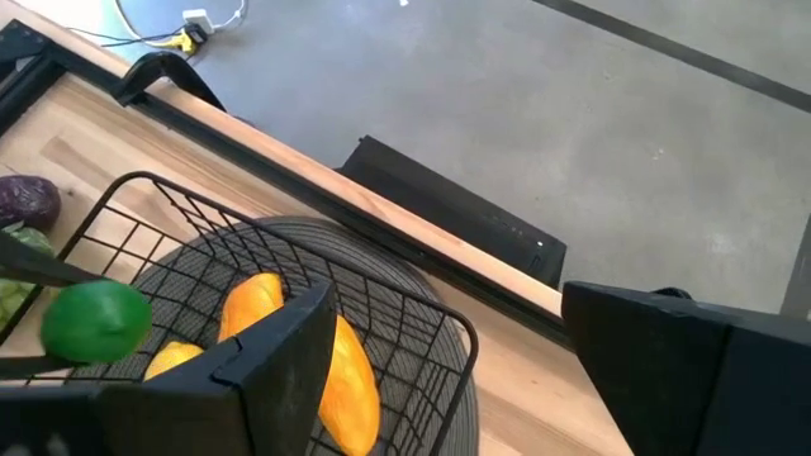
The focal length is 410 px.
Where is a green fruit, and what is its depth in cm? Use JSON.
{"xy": [96, 318], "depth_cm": 24.9}
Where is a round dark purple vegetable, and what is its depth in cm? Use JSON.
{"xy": [29, 194], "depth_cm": 38.7}
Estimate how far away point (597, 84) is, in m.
1.449
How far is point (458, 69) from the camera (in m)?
1.470
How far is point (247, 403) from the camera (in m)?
0.061
